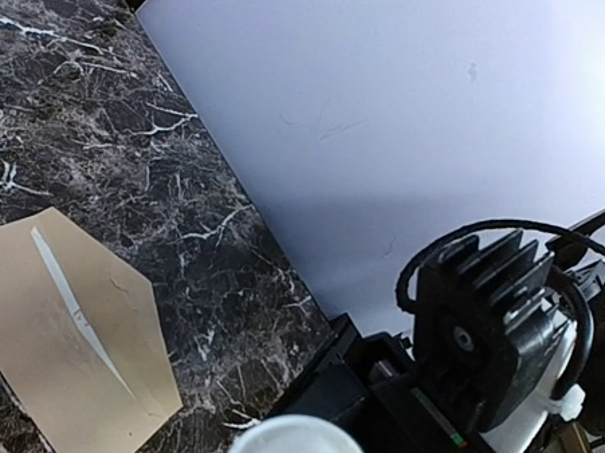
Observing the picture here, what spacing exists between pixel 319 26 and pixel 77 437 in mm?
669

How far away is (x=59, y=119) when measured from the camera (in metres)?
0.46

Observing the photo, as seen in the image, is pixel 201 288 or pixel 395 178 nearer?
pixel 201 288

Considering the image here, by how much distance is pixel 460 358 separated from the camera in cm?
12.5

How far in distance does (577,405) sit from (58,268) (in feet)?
1.26

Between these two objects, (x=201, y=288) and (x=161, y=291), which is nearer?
(x=161, y=291)

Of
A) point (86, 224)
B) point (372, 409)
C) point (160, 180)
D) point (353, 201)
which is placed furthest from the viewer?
point (353, 201)

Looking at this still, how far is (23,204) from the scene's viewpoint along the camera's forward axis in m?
0.36

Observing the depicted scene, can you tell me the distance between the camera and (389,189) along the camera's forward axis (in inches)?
28.17

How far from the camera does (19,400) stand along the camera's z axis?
0.27m

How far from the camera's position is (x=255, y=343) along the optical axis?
53.6cm

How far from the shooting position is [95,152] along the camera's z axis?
48.0 centimetres

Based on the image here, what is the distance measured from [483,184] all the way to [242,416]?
1.561 ft

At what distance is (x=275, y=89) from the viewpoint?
29.62 inches

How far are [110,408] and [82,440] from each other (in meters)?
0.04

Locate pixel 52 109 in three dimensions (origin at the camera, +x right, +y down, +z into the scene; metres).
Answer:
(-0.278, -0.136, 0.454)

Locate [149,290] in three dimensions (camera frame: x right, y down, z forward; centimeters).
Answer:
(-13.6, 5.6, 39.1)

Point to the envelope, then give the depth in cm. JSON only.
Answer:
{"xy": [36, 331], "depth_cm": 30.9}
